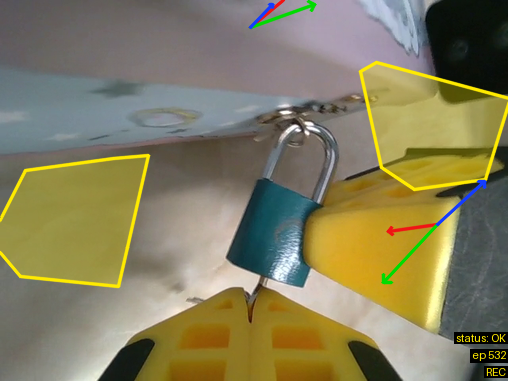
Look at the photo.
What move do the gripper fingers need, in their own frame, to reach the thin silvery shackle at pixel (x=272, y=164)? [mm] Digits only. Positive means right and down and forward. [6, -40, 14]
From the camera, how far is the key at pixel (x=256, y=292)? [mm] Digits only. 88
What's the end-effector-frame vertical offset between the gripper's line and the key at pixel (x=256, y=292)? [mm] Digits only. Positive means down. -8
